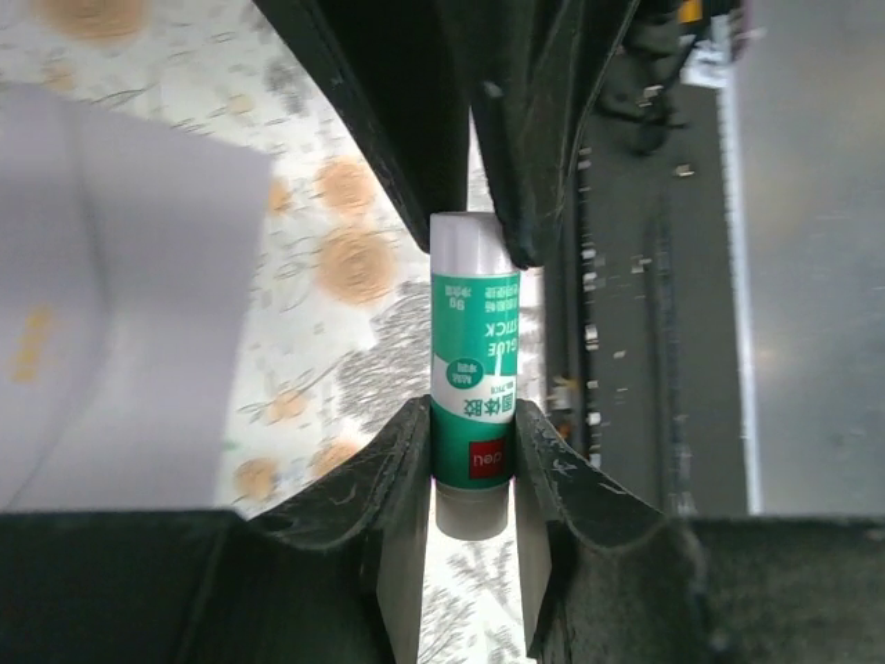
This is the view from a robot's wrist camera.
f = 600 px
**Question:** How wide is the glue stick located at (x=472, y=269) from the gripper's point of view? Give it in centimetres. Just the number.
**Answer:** 1.8

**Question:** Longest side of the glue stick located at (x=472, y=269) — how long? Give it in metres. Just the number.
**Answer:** 0.072

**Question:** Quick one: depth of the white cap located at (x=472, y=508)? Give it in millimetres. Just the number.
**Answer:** 132

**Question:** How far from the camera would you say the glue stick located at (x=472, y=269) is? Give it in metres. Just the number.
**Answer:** 0.121

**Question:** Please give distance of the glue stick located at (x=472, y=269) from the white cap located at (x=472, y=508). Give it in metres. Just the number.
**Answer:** 0.053

